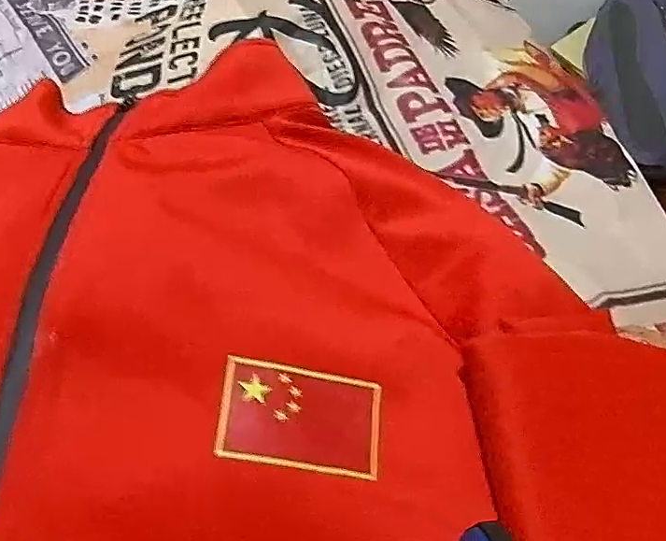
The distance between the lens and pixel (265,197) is 26 cm.
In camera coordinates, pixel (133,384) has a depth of 19 cm.
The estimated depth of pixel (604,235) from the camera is 35 cm.
